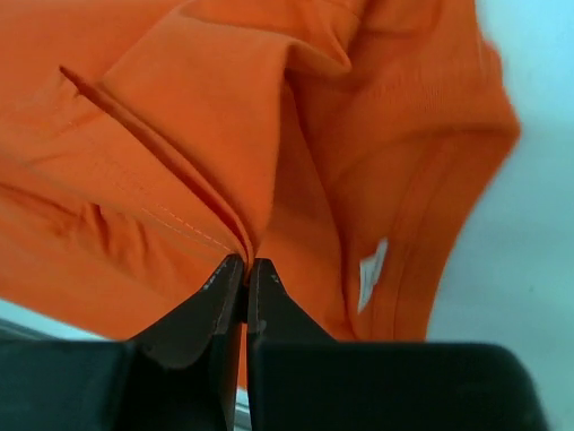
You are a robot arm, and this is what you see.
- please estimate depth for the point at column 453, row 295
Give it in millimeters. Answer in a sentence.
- Relative to the camera, the point at column 453, row 295 sits at a depth of 227 millimeters.
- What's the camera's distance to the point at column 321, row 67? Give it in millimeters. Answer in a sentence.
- Relative to the camera, the point at column 321, row 67 sits at a depth of 184 millimeters.
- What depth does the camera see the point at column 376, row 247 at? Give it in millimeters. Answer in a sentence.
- Seen from the camera, the point at column 376, row 247 lies at a depth of 224 millimeters.
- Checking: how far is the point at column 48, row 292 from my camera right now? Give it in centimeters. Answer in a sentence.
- The point at column 48, row 292 is at a depth of 33.0 centimeters.
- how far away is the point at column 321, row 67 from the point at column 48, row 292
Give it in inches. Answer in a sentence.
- The real-world distance between the point at column 48, row 292 and the point at column 321, row 67 is approximately 10.8 inches.
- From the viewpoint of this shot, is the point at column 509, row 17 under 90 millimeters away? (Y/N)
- N
